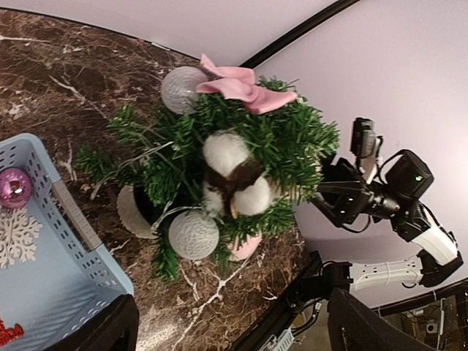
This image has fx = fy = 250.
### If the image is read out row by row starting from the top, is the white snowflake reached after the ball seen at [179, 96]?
yes

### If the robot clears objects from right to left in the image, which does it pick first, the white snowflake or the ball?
the ball

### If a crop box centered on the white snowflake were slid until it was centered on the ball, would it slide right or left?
right

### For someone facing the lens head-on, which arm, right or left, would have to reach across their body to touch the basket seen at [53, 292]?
left

